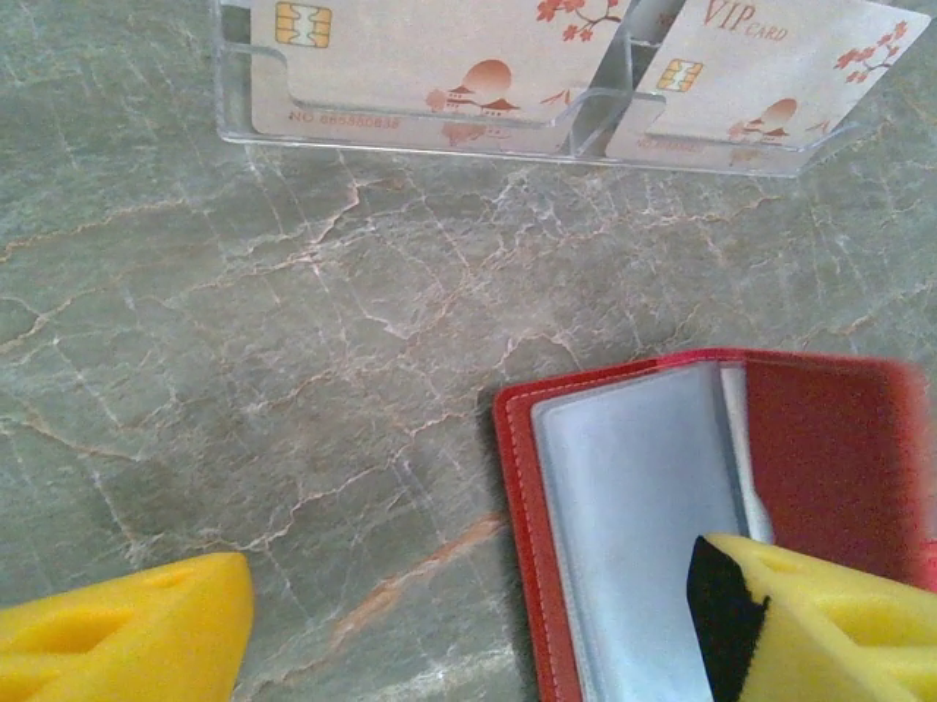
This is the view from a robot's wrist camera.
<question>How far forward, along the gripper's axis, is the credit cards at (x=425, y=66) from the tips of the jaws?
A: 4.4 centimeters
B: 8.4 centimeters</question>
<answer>B</answer>
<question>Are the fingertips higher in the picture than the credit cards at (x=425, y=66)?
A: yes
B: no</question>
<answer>B</answer>
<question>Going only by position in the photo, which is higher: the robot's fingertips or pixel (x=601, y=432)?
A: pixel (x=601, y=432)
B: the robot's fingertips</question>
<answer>A</answer>
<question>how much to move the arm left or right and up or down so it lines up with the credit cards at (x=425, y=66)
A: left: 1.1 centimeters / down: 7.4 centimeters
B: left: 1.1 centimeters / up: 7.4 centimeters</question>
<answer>B</answer>
